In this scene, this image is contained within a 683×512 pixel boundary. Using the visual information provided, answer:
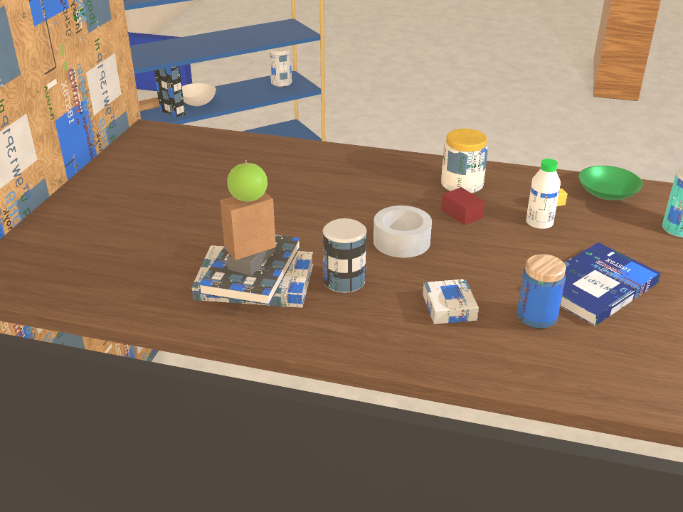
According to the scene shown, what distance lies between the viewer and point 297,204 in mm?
1615

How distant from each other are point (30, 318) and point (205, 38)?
5.309ft

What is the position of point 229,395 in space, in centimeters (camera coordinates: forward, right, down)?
(100.7, -14.2, 17.8)

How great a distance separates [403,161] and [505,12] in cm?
354.2

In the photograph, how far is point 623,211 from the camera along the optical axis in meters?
1.594

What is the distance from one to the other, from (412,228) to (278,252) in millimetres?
285

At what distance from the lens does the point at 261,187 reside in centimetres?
125.8

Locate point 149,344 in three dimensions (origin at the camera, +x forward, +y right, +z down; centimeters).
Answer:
(127.9, -30.9, 14.3)

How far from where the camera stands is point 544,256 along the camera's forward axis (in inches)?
49.83

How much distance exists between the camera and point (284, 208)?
1603 mm

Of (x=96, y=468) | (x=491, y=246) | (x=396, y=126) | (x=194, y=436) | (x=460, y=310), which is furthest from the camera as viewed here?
(x=396, y=126)

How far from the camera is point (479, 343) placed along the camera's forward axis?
1.255m

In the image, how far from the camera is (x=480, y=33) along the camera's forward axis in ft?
15.134

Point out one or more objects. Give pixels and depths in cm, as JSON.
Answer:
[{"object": "bottle", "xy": [543, 195], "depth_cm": 149.9}]

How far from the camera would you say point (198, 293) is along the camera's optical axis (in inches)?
52.65

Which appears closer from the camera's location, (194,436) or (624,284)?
(194,436)

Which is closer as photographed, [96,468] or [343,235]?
[96,468]

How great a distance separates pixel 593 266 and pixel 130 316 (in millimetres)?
800
